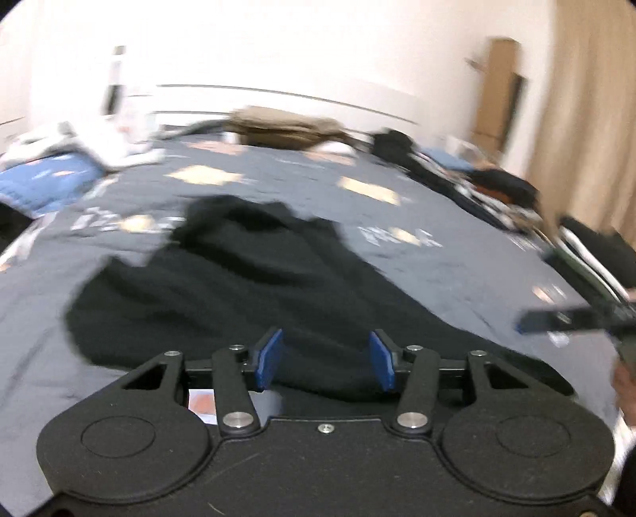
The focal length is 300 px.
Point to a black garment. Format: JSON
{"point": [247, 294]}
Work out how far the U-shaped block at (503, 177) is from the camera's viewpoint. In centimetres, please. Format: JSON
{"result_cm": null}
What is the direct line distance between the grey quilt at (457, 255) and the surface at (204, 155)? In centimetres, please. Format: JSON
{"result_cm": 93.0}
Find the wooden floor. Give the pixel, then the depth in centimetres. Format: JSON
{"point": null, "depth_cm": null}
